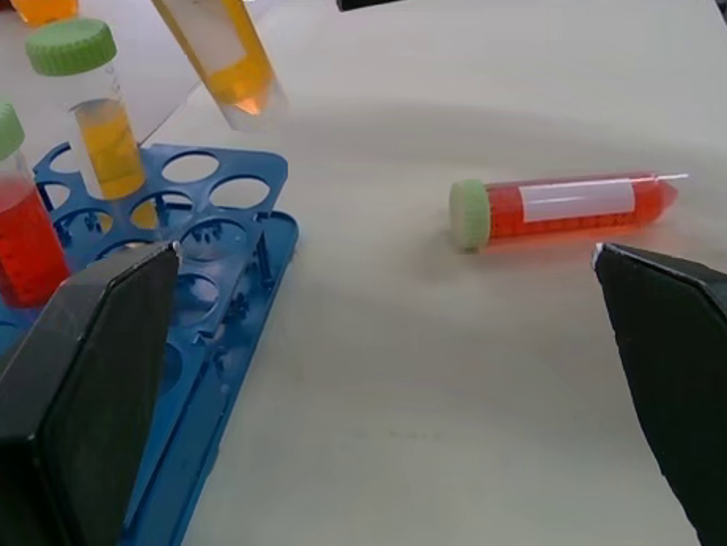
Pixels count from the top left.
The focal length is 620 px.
Report the depth value at the spot at pixel 7,125. I need it in cm. Number only.
=> 20
ok so the spot at pixel 73,117 and the spot at pixel 501,512, which one is further away from the camera in this shot
=> spot at pixel 73,117
Camera-to-spot at pixel 206,153 range? I need it in cm. Number only.
=> 32
Which has the larger depth value, the spot at pixel 724,359 or the spot at pixel 222,498?
=> spot at pixel 222,498
